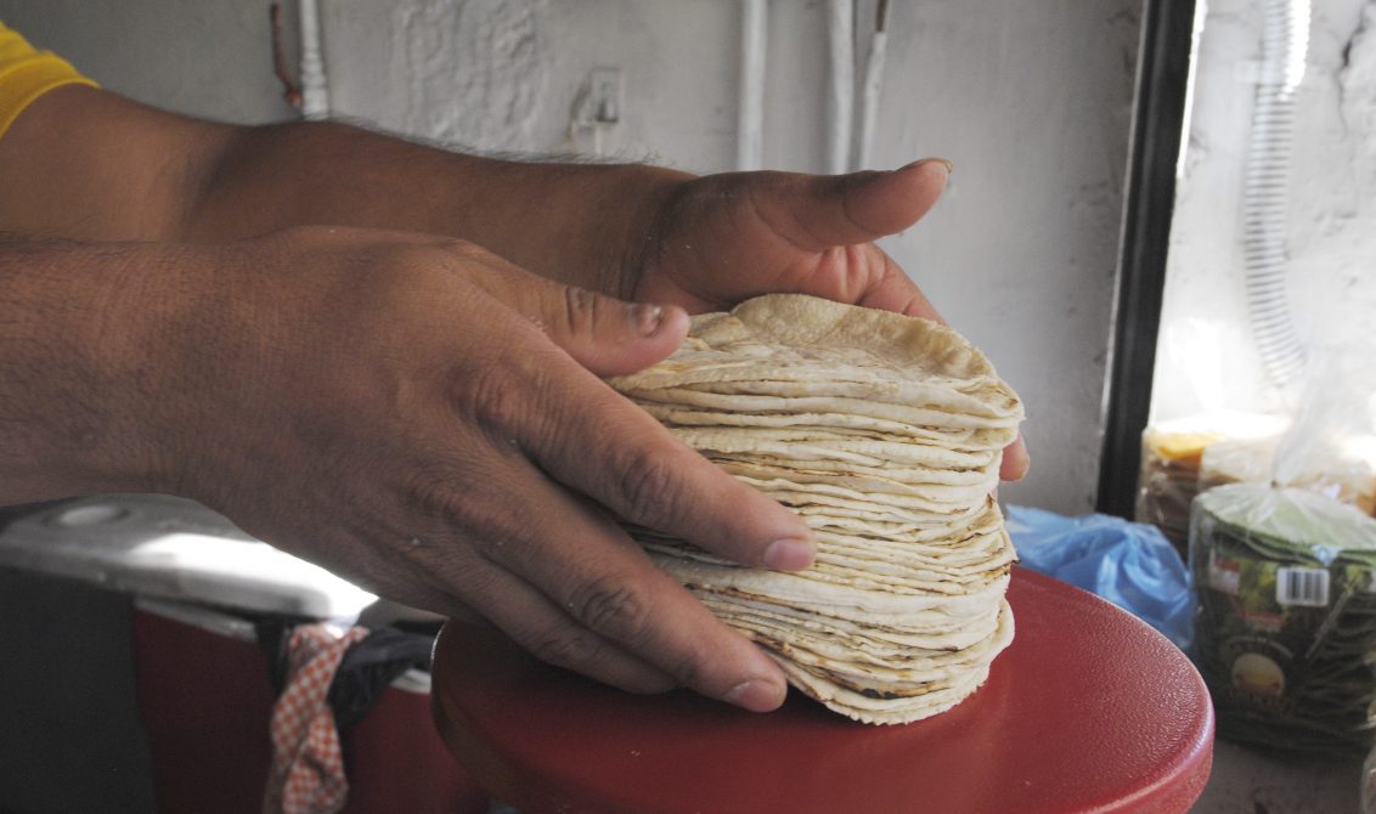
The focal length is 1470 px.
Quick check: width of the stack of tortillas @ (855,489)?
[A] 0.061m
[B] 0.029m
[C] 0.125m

[C]

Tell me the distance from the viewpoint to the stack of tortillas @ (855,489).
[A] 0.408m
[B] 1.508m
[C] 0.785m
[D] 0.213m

[A]

